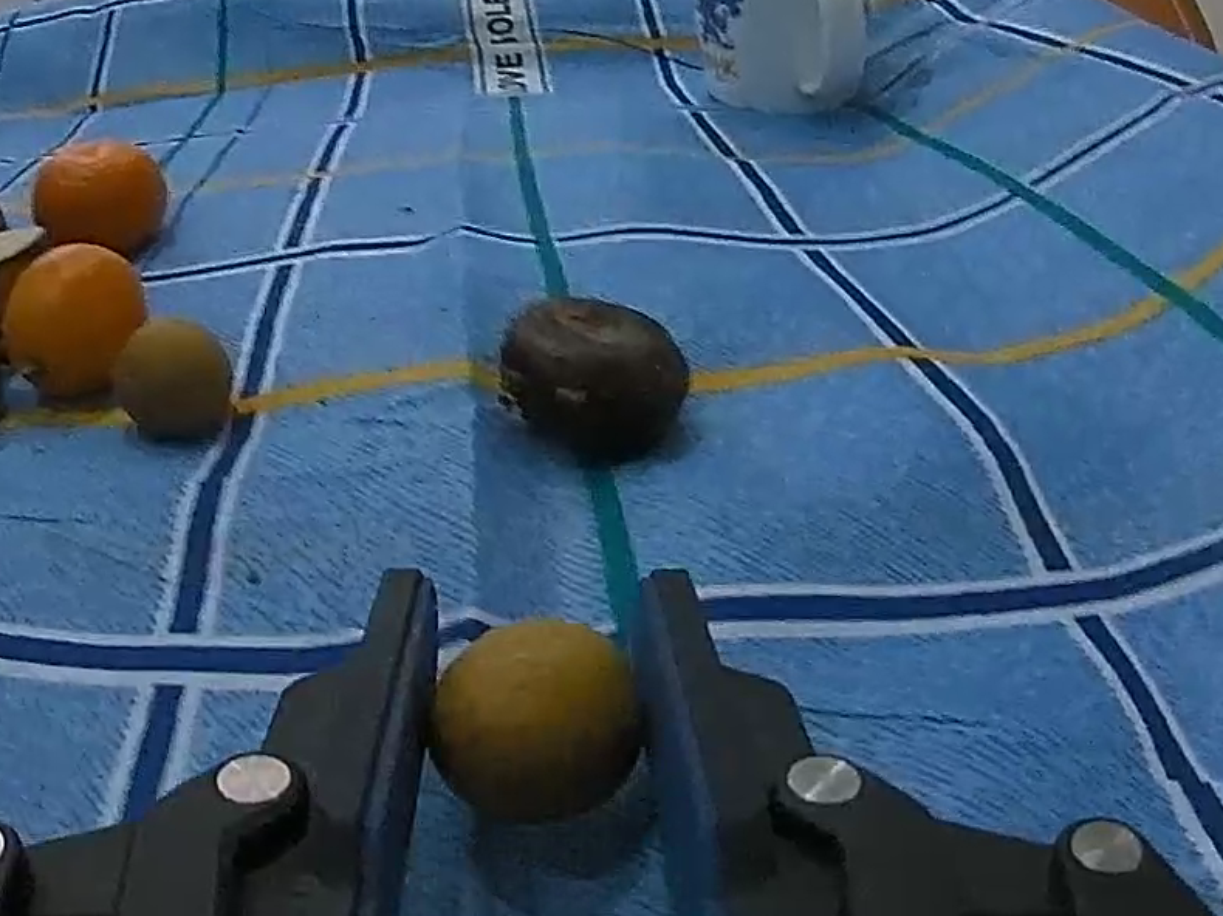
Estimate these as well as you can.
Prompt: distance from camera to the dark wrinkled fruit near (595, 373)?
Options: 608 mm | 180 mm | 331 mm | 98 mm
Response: 180 mm

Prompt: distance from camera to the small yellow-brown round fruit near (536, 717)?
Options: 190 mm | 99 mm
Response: 99 mm

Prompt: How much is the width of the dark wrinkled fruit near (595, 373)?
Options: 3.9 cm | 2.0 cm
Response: 3.9 cm

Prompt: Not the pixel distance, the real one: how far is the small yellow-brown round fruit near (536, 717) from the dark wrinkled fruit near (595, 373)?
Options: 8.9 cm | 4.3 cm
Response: 8.9 cm

